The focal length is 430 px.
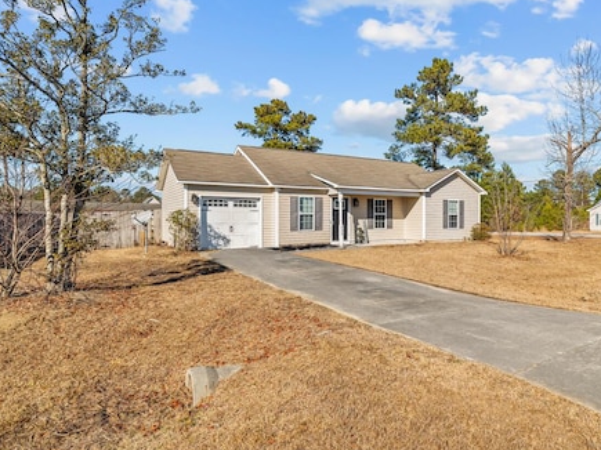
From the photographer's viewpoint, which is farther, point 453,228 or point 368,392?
point 453,228

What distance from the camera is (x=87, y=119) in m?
8.99

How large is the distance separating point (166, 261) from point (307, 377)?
33.6 feet

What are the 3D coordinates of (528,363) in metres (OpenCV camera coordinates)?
(2.61, 1.59, 4.66)

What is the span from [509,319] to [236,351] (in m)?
4.21

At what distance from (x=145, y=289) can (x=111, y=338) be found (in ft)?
10.7

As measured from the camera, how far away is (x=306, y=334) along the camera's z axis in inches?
234

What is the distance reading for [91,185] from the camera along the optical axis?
876 cm

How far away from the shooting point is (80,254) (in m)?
8.81

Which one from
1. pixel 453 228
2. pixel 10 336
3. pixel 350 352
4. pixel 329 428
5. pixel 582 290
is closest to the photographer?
pixel 329 428

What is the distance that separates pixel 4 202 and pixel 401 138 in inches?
1199

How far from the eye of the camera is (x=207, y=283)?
394 inches

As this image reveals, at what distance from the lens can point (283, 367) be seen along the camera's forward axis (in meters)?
4.85

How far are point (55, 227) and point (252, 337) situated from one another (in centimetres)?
474

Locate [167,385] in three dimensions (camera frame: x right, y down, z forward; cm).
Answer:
(-140, 173, 486)

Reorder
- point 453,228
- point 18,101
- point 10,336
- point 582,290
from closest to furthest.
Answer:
point 10,336, point 18,101, point 582,290, point 453,228

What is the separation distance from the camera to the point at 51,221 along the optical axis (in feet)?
27.7

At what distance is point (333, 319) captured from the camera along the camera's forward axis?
263 inches

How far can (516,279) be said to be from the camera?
1119 cm

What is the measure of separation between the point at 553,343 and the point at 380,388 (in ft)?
9.19

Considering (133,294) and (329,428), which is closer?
(329,428)

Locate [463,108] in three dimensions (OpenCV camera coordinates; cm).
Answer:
(1289, -920, 3234)

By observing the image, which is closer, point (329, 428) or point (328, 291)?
point (329, 428)
